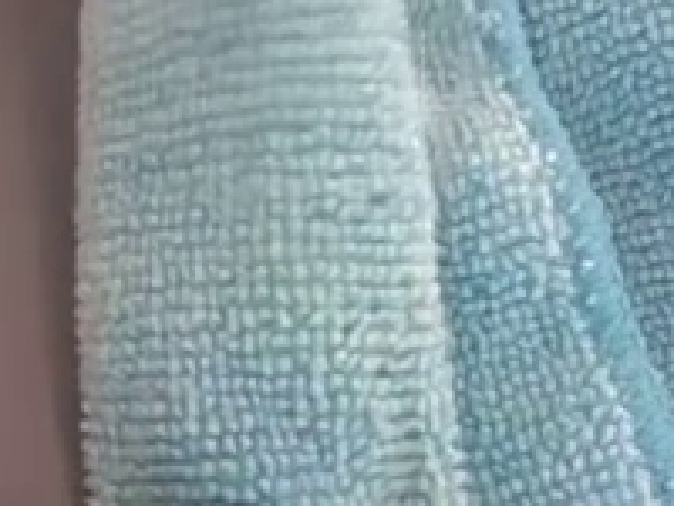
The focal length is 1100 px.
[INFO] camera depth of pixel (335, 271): 11 centimeters.
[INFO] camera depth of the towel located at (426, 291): 11 centimeters.
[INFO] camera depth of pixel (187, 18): 12 centimeters.
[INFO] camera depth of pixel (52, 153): 12 centimeters.
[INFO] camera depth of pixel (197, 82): 12 centimeters.
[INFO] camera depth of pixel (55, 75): 13 centimeters.
